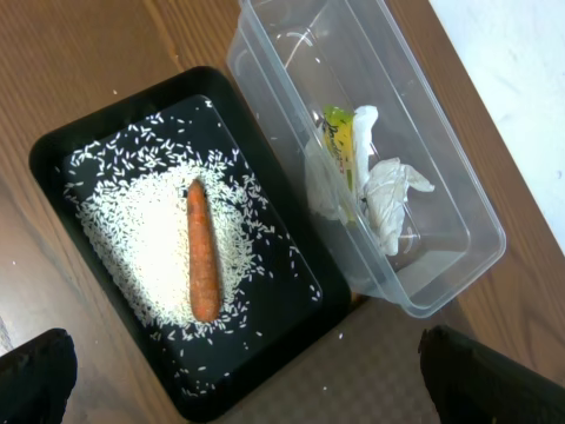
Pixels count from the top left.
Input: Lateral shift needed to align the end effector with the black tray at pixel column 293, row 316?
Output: Roughly 4.9 cm to the right.
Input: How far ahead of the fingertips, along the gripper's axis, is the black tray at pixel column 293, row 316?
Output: 23.0 cm ahead.
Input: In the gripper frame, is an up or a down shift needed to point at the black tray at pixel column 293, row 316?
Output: Move the gripper down.
